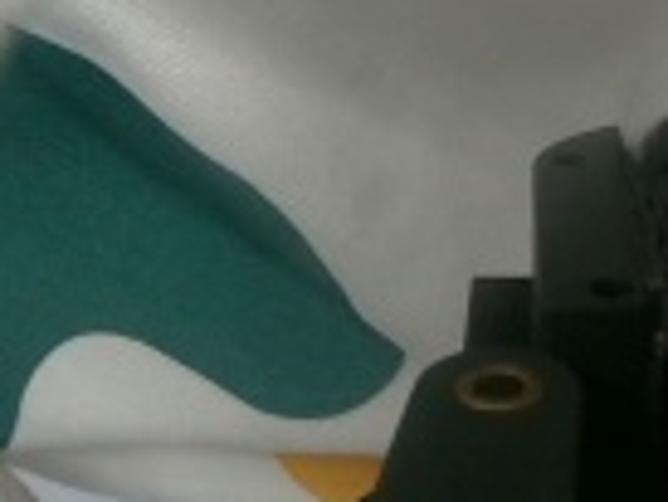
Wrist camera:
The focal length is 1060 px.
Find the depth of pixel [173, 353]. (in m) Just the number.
0.198

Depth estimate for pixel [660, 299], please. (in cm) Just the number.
7.8

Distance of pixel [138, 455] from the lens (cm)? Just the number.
20.9

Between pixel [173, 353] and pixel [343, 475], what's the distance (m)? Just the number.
0.037

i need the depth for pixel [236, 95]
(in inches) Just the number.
6.3

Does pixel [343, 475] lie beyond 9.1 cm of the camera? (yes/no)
yes

